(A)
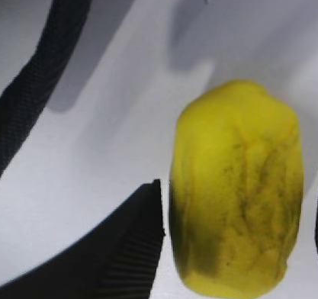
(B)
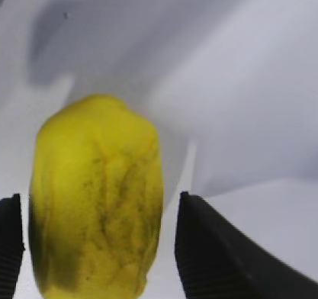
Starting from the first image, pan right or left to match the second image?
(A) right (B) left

(A) right

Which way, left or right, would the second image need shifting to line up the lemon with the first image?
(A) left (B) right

(B) right

